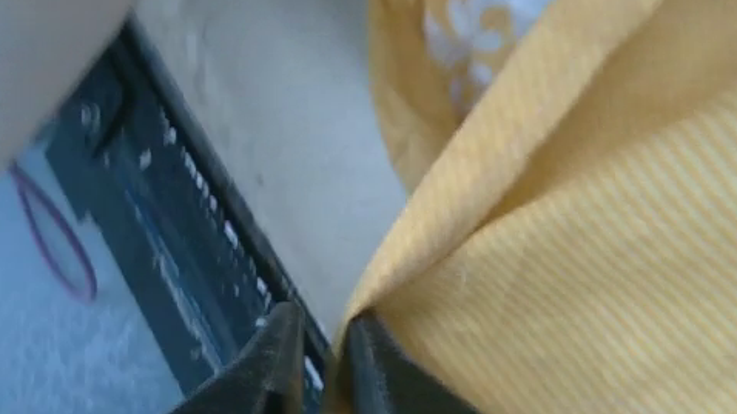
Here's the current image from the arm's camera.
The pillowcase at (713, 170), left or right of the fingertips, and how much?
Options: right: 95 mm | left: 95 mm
right: 95 mm
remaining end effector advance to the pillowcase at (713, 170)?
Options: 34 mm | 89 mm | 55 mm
34 mm
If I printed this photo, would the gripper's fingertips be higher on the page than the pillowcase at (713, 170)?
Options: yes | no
no
